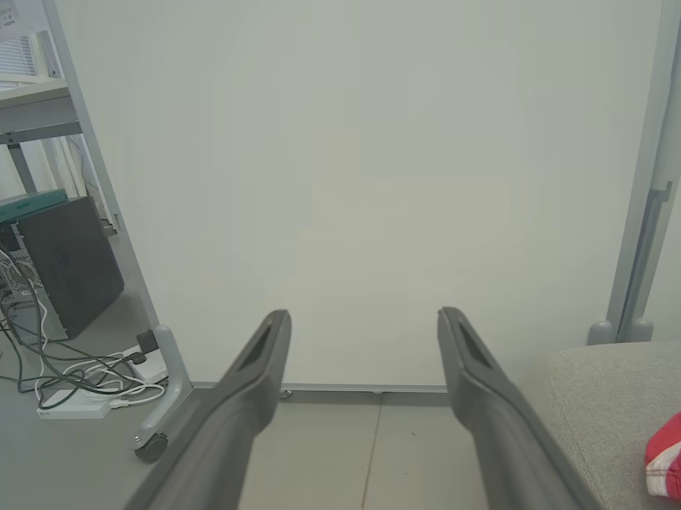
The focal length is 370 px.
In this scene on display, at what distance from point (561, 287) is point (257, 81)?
667 mm

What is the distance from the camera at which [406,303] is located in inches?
29.14

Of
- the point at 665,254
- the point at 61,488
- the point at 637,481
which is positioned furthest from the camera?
the point at 61,488

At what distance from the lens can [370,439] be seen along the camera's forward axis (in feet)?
2.529

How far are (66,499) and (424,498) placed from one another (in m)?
0.729

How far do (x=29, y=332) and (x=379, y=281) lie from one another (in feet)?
4.639

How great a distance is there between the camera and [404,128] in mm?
629

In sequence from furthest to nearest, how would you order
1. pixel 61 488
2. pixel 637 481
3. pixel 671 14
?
1. pixel 61 488
2. pixel 671 14
3. pixel 637 481

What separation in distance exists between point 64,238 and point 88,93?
1024 mm

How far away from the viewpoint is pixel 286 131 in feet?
2.187

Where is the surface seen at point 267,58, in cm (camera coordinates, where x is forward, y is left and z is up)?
(63.1, 11.9, 32.2)

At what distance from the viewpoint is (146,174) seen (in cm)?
74.4

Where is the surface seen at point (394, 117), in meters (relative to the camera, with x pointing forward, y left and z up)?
(0.626, -0.092, 0.230)

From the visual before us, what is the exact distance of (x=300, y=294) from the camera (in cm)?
77.6

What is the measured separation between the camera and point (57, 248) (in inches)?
56.53

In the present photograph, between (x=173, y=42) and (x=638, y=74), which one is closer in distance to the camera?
(x=638, y=74)

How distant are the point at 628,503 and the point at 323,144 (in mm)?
621

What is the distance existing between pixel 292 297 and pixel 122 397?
2.070ft

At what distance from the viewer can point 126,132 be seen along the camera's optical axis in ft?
2.363

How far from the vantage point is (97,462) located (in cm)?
80.2

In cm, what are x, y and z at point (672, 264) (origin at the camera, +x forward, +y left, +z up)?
(61.8, -60.7, -1.6)

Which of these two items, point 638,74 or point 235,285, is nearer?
point 638,74

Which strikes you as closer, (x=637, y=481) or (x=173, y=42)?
(x=637, y=481)
